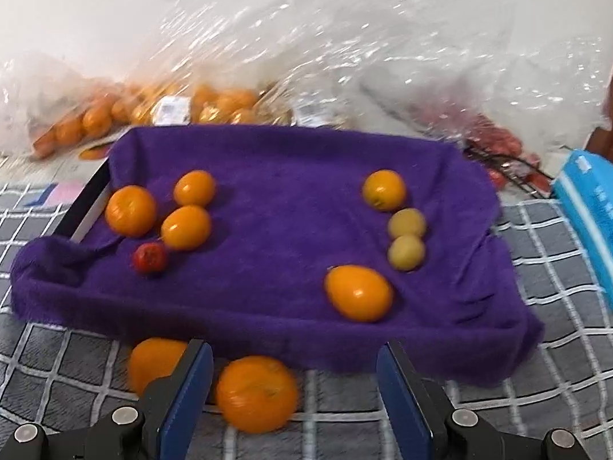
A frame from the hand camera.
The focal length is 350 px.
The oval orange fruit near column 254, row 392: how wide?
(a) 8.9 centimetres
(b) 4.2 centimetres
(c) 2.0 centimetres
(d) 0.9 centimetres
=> b
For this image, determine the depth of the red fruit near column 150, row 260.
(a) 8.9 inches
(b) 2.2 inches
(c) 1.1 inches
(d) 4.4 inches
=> a
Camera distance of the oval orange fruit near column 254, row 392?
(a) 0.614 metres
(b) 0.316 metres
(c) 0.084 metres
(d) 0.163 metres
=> d
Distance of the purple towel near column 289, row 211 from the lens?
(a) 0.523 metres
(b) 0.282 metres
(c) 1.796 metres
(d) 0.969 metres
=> b
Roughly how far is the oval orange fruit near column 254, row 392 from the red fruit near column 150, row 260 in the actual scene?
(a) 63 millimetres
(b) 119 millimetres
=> b
